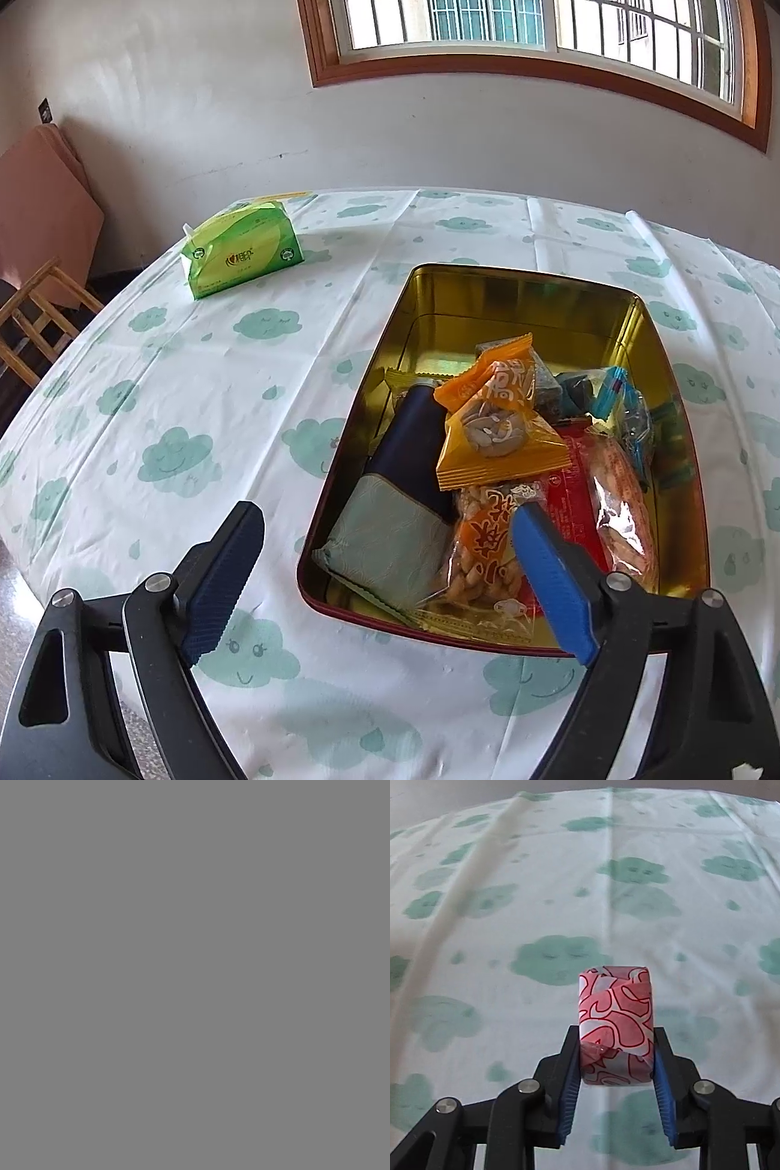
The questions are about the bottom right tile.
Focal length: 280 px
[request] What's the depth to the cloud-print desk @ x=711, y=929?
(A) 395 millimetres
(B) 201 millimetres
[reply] B
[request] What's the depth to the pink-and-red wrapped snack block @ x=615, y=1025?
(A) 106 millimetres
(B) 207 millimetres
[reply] A
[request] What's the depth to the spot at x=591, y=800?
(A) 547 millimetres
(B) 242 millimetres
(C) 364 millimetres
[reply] C
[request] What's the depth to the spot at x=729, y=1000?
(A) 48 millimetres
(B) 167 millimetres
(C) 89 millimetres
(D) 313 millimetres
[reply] B
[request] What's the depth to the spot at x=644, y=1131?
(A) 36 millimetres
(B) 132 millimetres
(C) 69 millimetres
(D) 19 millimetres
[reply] B
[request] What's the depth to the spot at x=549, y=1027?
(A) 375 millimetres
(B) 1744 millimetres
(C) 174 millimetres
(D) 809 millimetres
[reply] C
